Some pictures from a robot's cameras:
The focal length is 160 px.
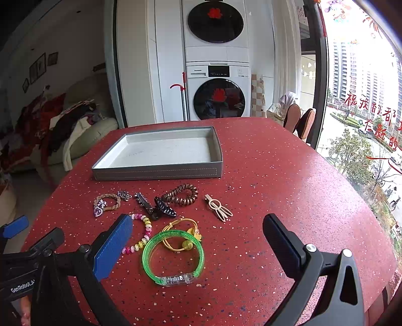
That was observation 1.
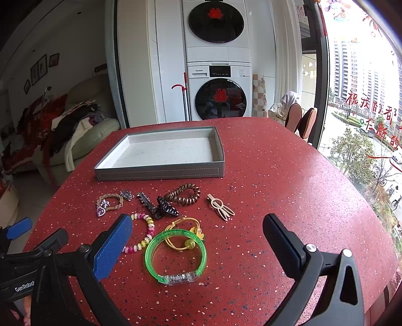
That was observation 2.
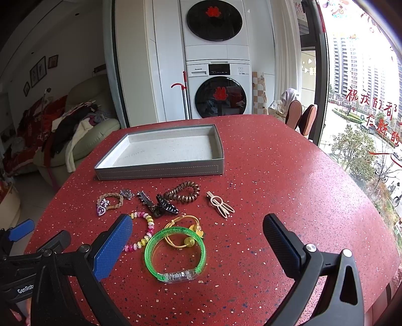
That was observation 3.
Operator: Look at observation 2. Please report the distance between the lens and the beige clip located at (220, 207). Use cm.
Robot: around 23.5 centimetres
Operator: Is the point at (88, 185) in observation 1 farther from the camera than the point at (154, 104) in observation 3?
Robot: no
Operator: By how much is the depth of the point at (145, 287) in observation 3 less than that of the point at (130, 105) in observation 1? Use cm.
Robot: 97.1 centimetres
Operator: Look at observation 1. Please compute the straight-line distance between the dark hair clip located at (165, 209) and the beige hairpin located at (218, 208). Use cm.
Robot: around 8.2 centimetres
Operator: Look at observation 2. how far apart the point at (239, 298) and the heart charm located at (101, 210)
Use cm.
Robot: around 25.4 centimetres
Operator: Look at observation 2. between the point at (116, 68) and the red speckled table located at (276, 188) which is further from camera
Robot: the point at (116, 68)
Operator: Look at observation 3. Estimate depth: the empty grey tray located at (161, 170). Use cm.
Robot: around 30.0 centimetres
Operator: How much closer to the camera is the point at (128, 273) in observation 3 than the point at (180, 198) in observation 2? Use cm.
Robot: 8.9 centimetres
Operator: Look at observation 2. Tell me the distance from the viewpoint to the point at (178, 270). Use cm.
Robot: around 15.9 centimetres
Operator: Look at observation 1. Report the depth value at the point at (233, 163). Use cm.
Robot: around 34.4 centimetres
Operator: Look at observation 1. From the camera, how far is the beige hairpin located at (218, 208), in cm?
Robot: around 23.3 centimetres
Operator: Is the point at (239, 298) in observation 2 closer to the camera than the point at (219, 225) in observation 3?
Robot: yes
